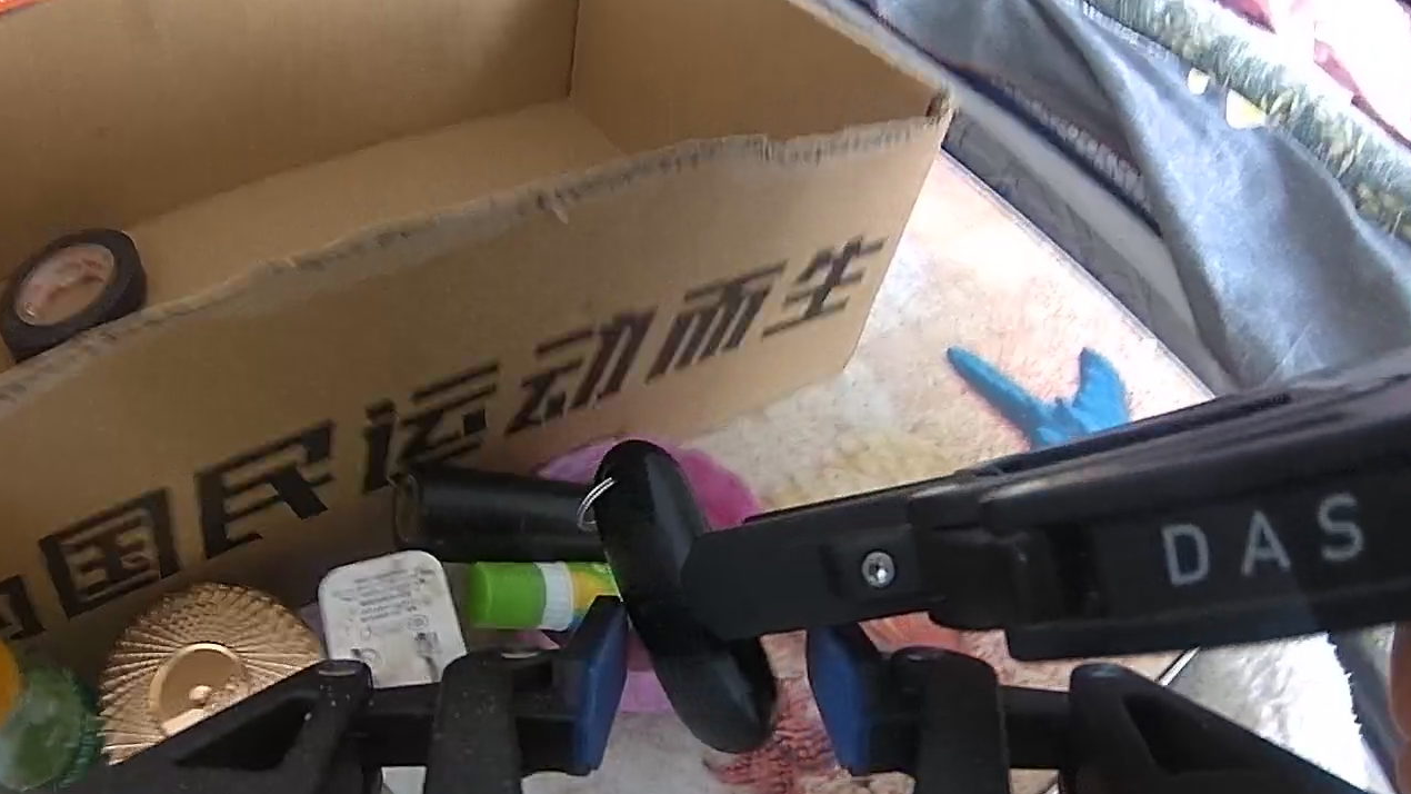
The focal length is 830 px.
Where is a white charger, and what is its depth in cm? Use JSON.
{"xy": [376, 629], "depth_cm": 15.7}
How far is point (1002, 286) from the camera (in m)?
0.349
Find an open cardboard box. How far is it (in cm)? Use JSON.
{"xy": [487, 374], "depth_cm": 18.0}
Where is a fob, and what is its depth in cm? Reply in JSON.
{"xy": [677, 591], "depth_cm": 14.0}
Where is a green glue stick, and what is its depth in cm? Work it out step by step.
Location: (532, 591)
Edge pixels: (536, 563), (536, 631)
Size in the image = 631 - 563 = 68 px
Actual size: about 1.6 cm
Distance from the camera = focal length * actual size / size in the image = 830 * 1.6 / 68 = 19.5 cm
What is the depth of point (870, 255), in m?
0.241
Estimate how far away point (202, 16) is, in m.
0.246
